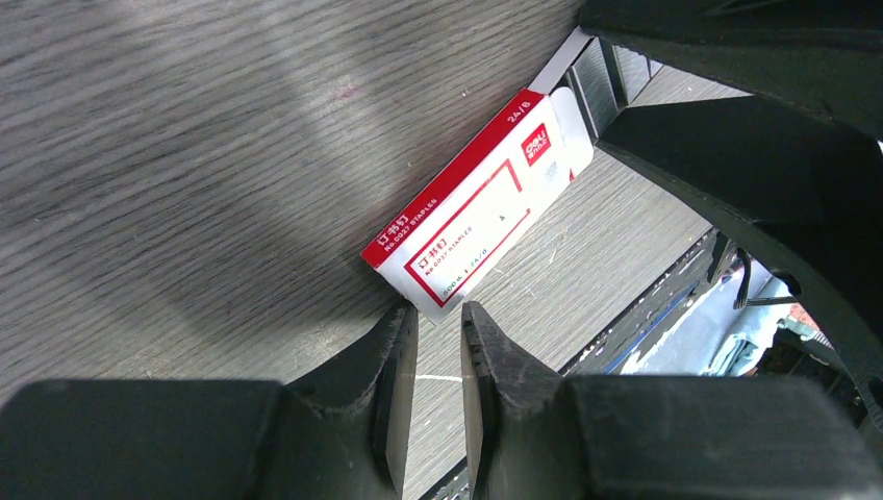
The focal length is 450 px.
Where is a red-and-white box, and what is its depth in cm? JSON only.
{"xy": [443, 244], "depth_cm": 12.7}
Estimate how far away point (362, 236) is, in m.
0.122
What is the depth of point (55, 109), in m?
0.068
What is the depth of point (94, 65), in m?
0.069
